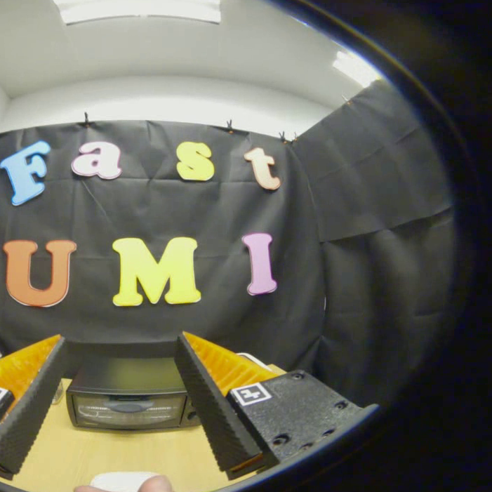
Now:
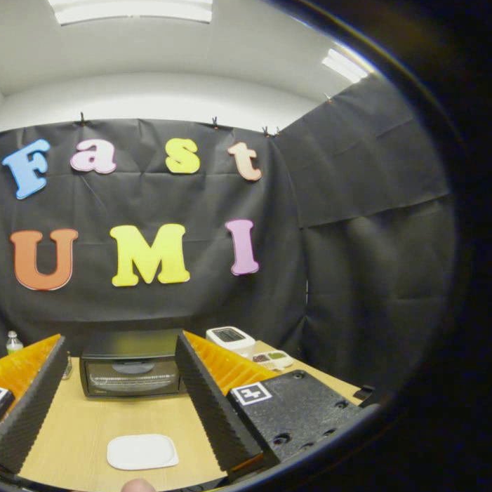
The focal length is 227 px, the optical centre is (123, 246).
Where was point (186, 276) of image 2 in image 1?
[196, 296]
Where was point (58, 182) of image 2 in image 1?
[58, 187]
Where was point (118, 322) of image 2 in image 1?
[118, 345]
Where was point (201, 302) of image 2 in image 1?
[211, 324]
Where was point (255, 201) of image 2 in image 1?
[274, 212]
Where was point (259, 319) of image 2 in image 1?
[273, 342]
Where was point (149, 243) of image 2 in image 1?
[157, 258]
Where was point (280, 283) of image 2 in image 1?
[297, 303]
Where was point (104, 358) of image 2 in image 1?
[96, 393]
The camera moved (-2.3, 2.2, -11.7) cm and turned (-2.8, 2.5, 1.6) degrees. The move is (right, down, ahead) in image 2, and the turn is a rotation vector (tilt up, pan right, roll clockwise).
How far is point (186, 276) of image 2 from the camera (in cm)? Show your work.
Same point in image 1: (196, 296)
Lens distortion: too large to triangulate
Depth by eye ≈ 100.1 cm
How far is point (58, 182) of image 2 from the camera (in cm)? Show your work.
Same point in image 1: (58, 187)
Lens distortion: too large to triangulate
Depth by eye ≈ 104.6 cm
